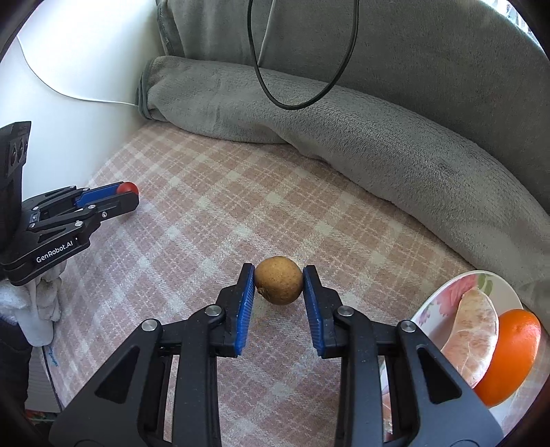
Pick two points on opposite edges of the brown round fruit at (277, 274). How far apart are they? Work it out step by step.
Actual size ≈ 2.8 cm
Edge pixels: (276, 255), (280, 305)
Size in pixels = √((280 - 276)² + (305 - 255)²) = 50 px
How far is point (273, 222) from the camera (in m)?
0.17
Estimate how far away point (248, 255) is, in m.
0.15
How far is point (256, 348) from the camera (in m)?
0.12
